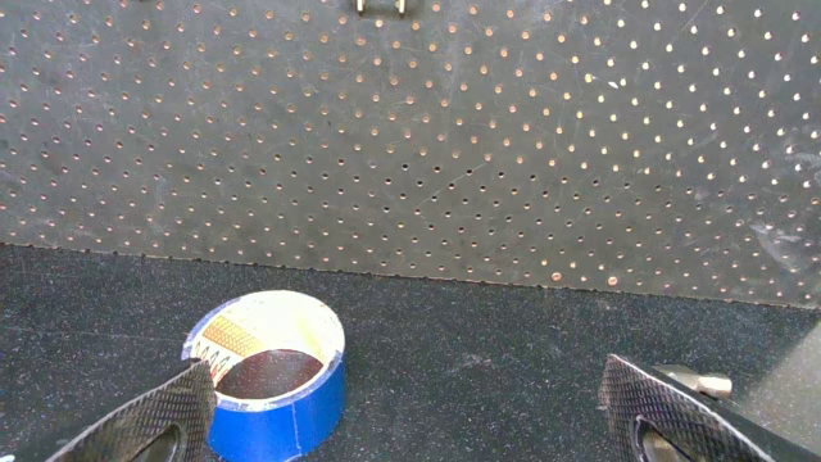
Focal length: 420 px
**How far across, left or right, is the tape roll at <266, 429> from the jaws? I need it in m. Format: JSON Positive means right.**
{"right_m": -0.073}

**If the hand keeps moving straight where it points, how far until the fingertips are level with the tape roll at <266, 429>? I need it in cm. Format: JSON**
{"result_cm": 6.5}

